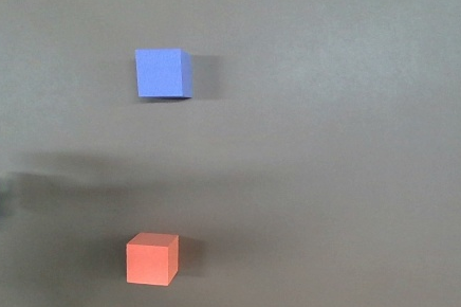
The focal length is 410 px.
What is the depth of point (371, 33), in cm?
56.8
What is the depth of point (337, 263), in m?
0.644
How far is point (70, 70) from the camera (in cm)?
60.0
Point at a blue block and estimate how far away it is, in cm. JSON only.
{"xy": [163, 69], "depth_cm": 52.8}
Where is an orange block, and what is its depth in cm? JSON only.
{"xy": [151, 252], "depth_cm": 59.3}
